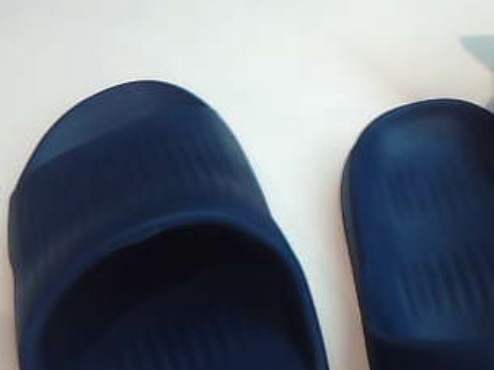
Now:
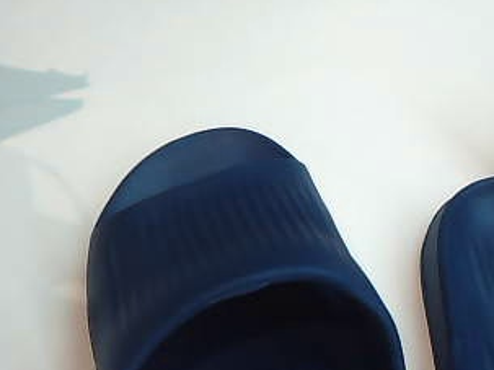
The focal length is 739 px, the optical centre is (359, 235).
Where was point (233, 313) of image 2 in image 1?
[155, 262]
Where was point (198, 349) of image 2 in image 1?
[122, 299]
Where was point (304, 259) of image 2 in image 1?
[200, 203]
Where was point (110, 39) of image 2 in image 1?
[23, 2]
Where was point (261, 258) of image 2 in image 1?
[157, 205]
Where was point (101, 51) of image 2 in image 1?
[15, 14]
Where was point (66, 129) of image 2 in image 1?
out of view
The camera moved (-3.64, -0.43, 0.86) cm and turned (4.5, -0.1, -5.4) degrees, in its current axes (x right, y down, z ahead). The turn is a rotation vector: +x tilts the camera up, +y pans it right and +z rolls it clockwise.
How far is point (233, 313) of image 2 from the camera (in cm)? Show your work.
In image 1: (155, 262)
Lens distortion: small
Without the rotation = (155, 262) rotated by (-4.5, 0.1, 5.4) degrees = (151, 301)
Disparity in x = 151 - 233 = -82 px
Pixels from centre = 151 - 359 = -208 px
Depth = (focal length * move right - pixels from centre * move ahead) / disparity = (739 * (-3.64) - (-208) * 0.86) / (-82) = (-2689.96 - (-178.88)) / (-82) = -2511.08 / (-82) = 30.6 cm
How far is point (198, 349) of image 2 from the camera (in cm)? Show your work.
In image 1: (122, 299)
Lens distortion: small
Without the rotation = (122, 299) rotated by (-4.5, 0.1, 5.4) degrees = (114, 335)
Disparity in x = 114 - 198 = -84 px
Pixels from centre = 114 - 359 = -245 px
Depth = (focal length * move right - pixels from centre * move ahead) / disparity = (739 * (-3.64) - (-245) * 0.86) / (-84) = (-2689.96 - (-210.7)) / (-84) = -2479.26 / (-84) = 29.5 cm
